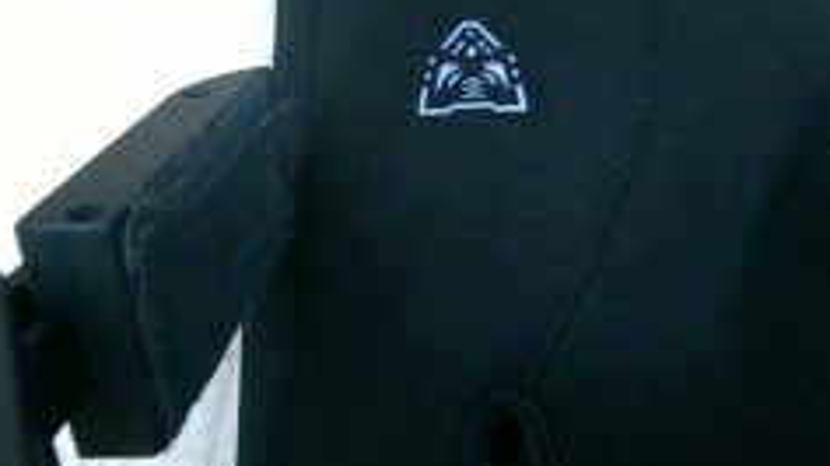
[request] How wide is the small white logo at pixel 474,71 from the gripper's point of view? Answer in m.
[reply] 0.013 m
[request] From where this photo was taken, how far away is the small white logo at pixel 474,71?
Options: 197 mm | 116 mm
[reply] 116 mm
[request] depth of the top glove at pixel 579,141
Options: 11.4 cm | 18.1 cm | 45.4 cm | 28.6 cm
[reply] 11.4 cm
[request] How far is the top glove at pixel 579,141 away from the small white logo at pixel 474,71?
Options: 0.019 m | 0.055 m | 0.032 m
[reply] 0.019 m
